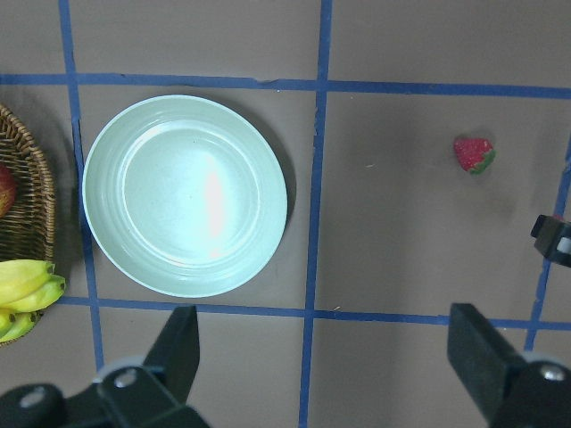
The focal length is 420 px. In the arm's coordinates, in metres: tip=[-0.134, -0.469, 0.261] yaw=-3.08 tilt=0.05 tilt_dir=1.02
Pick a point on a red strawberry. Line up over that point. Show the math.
Red strawberry: at (475, 152)
Spot straight below the gripper: (318, 186)
Gap right in the picture ≈ 0.138 m
Gap up in the picture ≈ 0.036 m
Picture right, in the arm's axes = (cos(yaw), sin(yaw)) = (cos(-3.08), sin(-3.08)) = (-0.998, -0.062)
Picture up, in the arm's axes = (-sin(yaw), cos(yaw)) = (0.062, -0.998)
Move = gap right × picture right + gap up × picture up = 0.138 × (-0.998, -0.062) + 0.036 × (0.062, -0.998) = (-0.135, -0.044) m
Target = tip + move = (-0.134, -0.469) + (-0.135, -0.044) = (-0.269, -0.513) m
Distance to move = √((-0.135)² + (-0.044)²) = 0.142 m
Lined up before the move (within 0.02 m)? 0.142 ≥ 0.02, so no
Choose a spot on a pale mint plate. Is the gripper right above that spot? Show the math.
Pale mint plate: at (185, 201)
Spot straight below the gripper: (318, 186)
Gap right in the picture ≈ -0.132 m
Gap up in the picture ≈ -0.012 m
Picture right, in the arm's axes = (cos(yaw), sin(yaw)) = (cos(-3.08), sin(-3.08)) = (-0.998, -0.062)
Picture up, in the arm's axes = (-sin(yaw), cos(yaw)) = (0.062, -0.998)
Move = gap right × picture right + gap up × picture up = -0.132 × (-0.998, -0.062) + (-0.012) × (0.062, -0.998) = (0.131, 0.020) m
Target = tip + move = (-0.134, -0.469) + (0.131, 0.020) = (-0.003, -0.449) m
Distance to move = √(0.131² + 0.020²) = 0.133 m
Lined up (within 0.02 m)? 0.133 ≥ 0.02, so no
